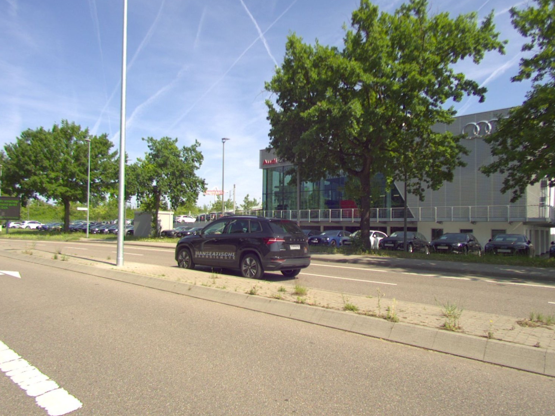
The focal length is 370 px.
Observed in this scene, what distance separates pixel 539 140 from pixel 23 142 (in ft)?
151

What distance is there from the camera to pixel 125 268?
939 centimetres

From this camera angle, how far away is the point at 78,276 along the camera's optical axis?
9.30 meters

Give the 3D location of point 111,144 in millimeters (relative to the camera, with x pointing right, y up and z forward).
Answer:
(-21928, 8223, 48786)

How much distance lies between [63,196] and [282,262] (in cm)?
4460

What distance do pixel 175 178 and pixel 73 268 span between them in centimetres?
2138

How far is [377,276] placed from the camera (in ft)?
36.5

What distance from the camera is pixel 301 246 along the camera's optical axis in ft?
26.5

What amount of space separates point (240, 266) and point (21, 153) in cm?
4124

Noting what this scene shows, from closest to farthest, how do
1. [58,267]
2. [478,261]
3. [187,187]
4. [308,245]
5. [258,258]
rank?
[308,245] < [258,258] < [58,267] < [478,261] < [187,187]

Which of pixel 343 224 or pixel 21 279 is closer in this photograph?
pixel 21 279

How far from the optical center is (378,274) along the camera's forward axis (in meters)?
11.5

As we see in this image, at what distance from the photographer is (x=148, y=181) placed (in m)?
30.2

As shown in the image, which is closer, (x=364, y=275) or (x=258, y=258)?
(x=258, y=258)

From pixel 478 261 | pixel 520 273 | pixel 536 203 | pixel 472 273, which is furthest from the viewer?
pixel 536 203

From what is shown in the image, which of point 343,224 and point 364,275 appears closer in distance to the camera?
point 364,275

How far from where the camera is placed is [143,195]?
103 feet

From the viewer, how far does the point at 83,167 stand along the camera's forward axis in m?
42.4

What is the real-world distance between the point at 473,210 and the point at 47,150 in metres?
43.7

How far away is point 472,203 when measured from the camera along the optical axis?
109 feet

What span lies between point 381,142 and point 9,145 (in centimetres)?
4200

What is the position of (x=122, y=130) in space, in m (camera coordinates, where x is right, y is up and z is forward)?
(-4.37, 2.13, 10.37)

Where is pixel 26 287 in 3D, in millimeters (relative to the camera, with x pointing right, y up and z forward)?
(-5475, -1695, 7956)
